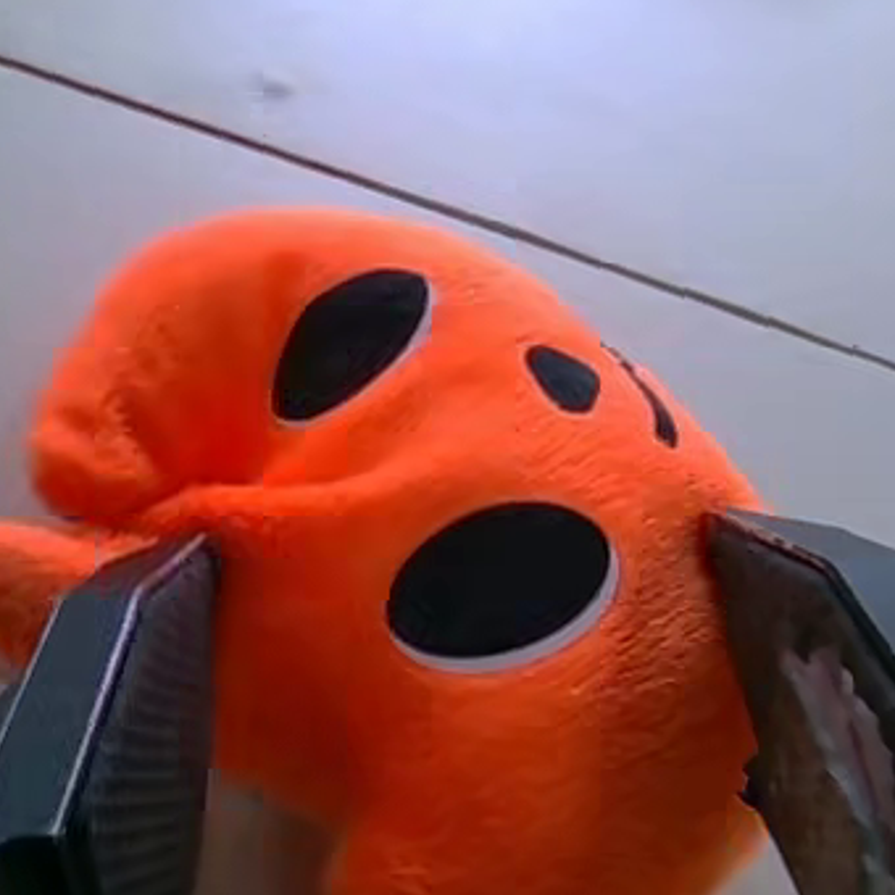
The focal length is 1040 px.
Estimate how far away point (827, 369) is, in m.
0.197
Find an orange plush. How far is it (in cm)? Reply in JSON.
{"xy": [448, 501], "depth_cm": 9.8}
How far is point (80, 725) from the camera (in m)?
0.068
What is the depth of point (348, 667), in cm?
9.7
